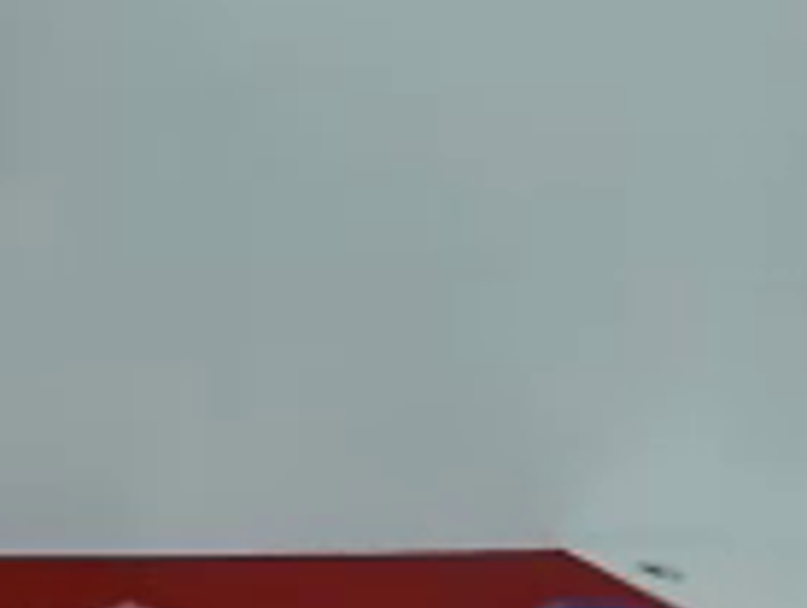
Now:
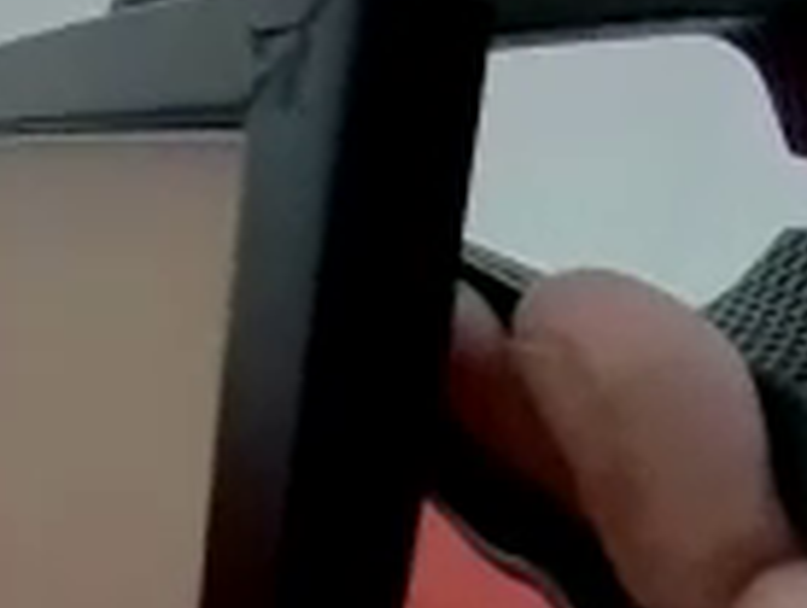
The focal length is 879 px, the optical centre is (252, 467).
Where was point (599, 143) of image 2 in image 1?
[708, 390]
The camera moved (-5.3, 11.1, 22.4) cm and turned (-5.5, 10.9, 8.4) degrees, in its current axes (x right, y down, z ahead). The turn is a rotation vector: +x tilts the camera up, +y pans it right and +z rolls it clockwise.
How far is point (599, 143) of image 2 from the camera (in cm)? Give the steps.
Same point in image 1: (708, 390)
Lens distortion: too large to triangulate
Estimated depth ≈ 107.1 cm
